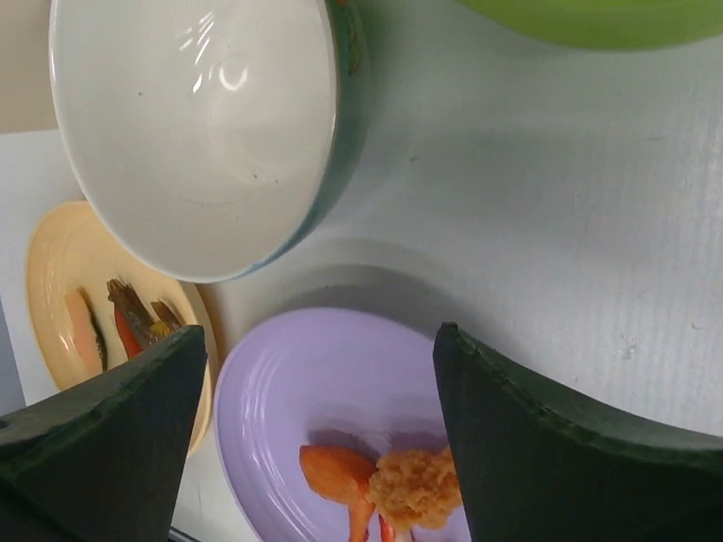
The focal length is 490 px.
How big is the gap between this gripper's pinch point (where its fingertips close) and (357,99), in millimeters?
88

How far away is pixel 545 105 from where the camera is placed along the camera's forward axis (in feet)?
0.64

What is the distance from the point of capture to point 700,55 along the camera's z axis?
172 mm

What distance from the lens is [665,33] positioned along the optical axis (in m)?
0.11

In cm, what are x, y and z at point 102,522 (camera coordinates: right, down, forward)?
(-4.3, 4.1, 7.6)

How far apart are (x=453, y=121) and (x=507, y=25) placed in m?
0.09

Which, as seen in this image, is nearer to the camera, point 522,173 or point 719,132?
point 719,132

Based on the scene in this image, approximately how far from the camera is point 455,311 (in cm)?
23.4

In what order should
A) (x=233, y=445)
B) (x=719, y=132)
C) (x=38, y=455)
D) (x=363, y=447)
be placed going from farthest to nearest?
(x=233, y=445) → (x=363, y=447) → (x=719, y=132) → (x=38, y=455)

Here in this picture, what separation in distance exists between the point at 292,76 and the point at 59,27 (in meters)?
0.10

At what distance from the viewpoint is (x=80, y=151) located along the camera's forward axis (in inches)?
8.87

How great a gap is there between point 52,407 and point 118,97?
20.1 cm

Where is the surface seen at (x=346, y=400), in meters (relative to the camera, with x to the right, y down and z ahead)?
(-0.009, 0.072, 0.271)

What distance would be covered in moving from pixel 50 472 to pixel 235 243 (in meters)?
0.16

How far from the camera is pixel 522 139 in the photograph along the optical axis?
0.20 meters

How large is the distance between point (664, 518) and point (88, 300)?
15.42 inches

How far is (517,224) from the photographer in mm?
212

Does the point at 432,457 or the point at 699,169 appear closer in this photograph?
the point at 699,169

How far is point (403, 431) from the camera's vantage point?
10.18 inches

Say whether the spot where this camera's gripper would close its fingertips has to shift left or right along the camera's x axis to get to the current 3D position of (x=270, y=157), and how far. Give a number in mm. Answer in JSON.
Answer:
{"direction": "left", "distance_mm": 35}

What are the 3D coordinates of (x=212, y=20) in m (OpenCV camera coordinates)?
(-0.072, -0.120, 0.229)

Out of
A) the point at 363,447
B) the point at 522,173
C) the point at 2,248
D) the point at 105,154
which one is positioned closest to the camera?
the point at 522,173

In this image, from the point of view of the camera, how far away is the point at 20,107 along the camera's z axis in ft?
0.86

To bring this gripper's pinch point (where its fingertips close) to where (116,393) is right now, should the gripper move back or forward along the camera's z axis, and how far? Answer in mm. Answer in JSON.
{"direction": "back", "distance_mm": 61}

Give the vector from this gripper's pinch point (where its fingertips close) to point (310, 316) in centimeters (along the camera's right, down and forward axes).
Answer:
(-1.4, 0.4, 9.6)

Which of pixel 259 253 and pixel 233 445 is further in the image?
pixel 233 445

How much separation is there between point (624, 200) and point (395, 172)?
3.70 inches
